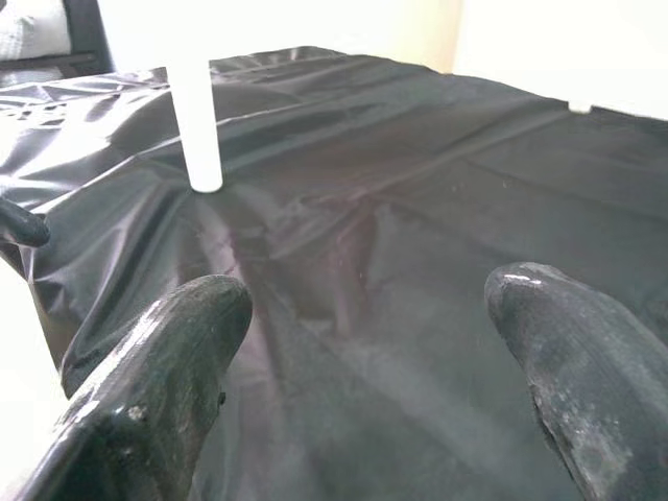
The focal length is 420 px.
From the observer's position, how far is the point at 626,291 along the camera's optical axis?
23.9 centimetres

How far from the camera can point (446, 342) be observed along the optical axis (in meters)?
0.201

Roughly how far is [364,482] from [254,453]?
0.041m

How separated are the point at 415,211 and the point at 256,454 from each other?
19.5 cm

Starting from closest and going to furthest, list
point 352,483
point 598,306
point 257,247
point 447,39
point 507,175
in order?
point 598,306 < point 352,483 < point 257,247 < point 507,175 < point 447,39

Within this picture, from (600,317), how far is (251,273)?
0.632ft

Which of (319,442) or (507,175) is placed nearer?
(319,442)

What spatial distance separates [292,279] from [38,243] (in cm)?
14.7

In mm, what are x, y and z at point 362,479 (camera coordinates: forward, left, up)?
(150, -11, -83)

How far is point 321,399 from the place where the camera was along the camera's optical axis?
0.176m

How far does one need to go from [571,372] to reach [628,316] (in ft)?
0.042

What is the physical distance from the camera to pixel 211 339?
78mm

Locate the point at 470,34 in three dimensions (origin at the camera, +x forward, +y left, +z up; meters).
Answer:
(0.686, -0.226, 0.343)

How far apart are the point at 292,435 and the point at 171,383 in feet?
0.365

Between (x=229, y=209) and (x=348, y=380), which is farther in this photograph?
(x=229, y=209)

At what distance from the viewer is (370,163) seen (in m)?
0.357

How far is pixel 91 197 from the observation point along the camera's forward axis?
0.890 feet

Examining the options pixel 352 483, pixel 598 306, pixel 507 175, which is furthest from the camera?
pixel 507 175

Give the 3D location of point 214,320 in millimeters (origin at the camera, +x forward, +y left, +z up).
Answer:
(81, 22, -14)

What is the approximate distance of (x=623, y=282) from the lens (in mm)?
247

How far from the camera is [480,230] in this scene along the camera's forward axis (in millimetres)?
282

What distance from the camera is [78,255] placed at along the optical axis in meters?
0.245

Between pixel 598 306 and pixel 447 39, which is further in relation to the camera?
pixel 447 39
